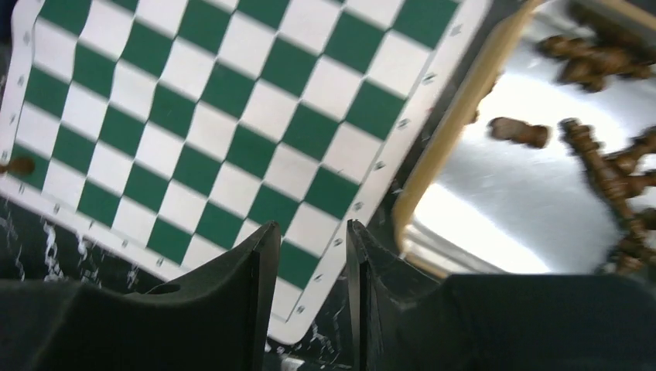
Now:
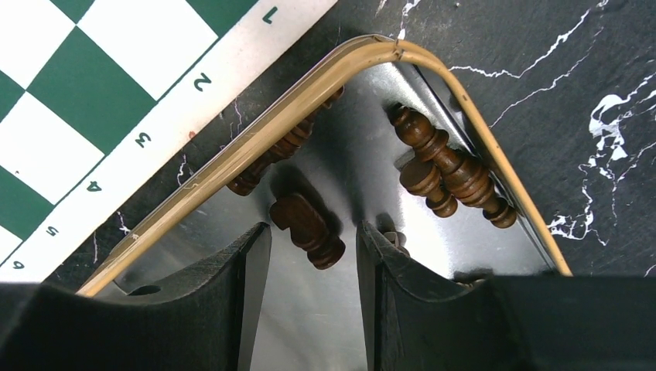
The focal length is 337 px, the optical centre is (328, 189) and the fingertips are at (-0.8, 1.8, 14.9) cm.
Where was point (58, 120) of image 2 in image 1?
[359, 134]
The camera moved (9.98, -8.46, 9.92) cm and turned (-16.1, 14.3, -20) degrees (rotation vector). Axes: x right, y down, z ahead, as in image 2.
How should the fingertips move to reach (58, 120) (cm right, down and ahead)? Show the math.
In image 1: (359, 134)
Lens distortion: small
With the camera's turn undone = (359, 134) rotated by (16.1, -14.3, 20) degrees = (311, 31)
Disparity in x = 311 - 58 = 253 px
Pixels from centre = 311 - 328 = -17 px
Depth = (focal length × move right - pixels from centre × move ahead) / disparity = (337 × 9.98 - (-17) × 9.92) / 253 = (3363.26 - (-168.64)) / 253 = 3531.9 / 253 = 14.0 cm
Right of the camera ≈ -11.4 cm
Down from the camera ≈ -2.9 cm
Offset = (right, down, depth) - fingertips = (-11.4, -2.9, 14.0) - (-0.8, 1.8, 14.9) = (-10.6, -4.7, -0.9) cm
Would the fingertips close on that exact spot? no
